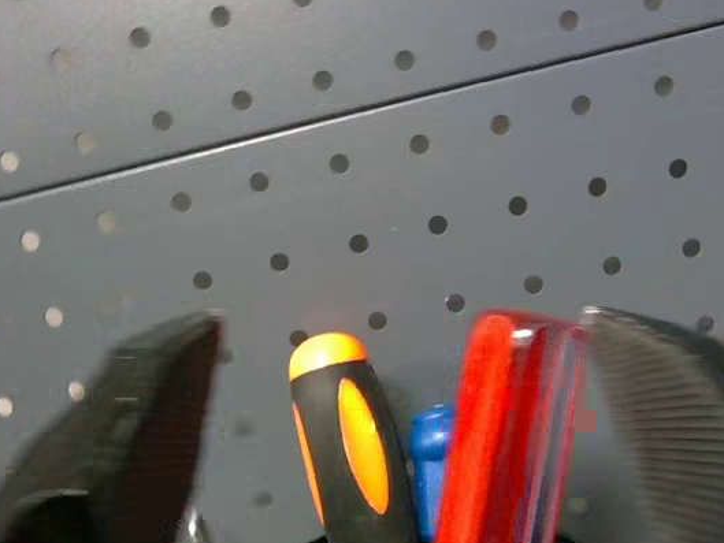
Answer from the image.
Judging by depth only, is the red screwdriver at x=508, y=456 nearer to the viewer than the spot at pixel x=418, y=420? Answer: Yes
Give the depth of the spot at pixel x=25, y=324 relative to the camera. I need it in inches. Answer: 8.3 inches, roughly.
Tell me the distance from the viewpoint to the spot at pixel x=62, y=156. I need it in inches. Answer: Maybe 8.0 inches.
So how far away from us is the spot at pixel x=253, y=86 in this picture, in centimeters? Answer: I'd estimate 20.1 centimeters.
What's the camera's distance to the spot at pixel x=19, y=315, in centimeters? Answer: Estimated at 21.0 centimeters.
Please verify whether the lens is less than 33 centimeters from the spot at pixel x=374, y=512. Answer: Yes
